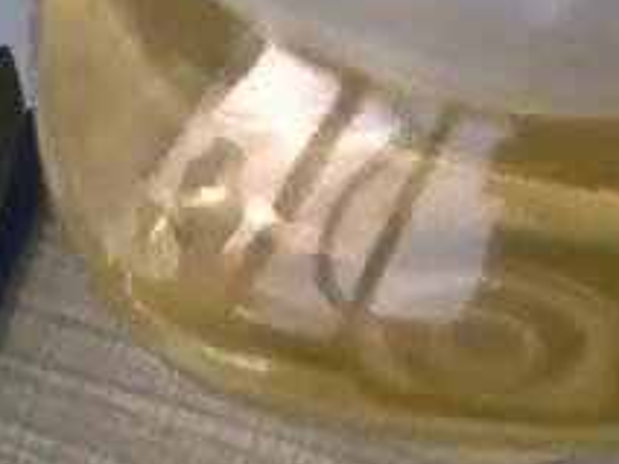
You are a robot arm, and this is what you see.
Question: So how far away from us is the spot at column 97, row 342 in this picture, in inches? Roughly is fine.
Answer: 8 inches

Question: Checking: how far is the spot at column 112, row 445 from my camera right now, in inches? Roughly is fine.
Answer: 7 inches

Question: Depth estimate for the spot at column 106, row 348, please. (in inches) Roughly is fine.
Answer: 8 inches

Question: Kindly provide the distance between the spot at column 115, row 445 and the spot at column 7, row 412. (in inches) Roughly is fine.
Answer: 1 inch

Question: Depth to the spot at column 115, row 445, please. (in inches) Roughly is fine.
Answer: 7 inches

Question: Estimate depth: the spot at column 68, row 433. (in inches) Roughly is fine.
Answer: 7 inches

